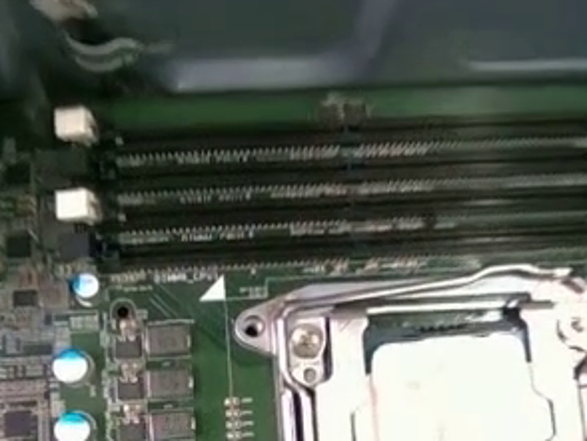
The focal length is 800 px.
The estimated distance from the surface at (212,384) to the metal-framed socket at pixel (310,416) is 2.5 centimetres.
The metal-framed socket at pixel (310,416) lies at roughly 19.0 centimetres from the camera.
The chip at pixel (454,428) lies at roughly 19.0 centimetres from the camera.
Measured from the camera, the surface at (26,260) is 19.6 centimetres away.
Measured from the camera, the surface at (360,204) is 20.8 centimetres away.
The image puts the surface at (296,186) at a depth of 20.8 centimetres.
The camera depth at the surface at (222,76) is 21.1 centimetres.
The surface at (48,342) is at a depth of 19.1 centimetres.
